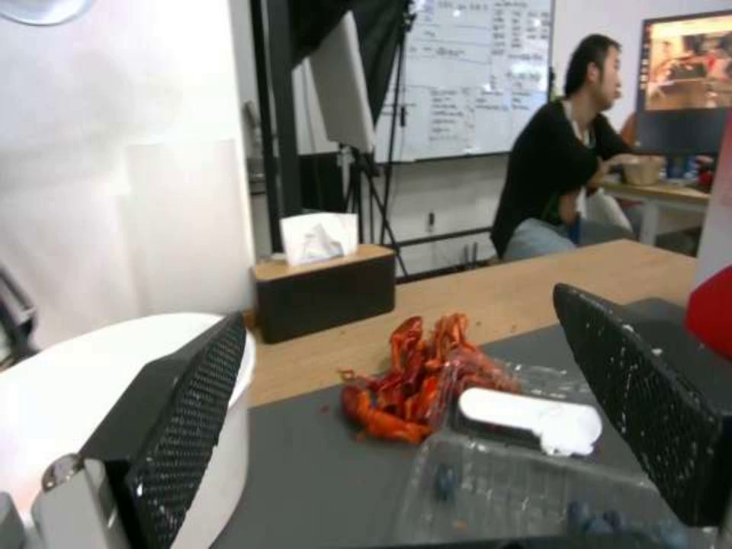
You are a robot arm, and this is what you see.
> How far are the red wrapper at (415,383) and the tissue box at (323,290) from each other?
20.7 centimeters
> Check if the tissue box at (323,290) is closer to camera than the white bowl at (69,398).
no
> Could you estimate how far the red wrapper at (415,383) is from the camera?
41.0 centimeters
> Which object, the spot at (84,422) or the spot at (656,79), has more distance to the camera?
the spot at (656,79)
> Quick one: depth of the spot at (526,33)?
265.9 centimeters
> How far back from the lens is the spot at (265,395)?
44.4 centimeters
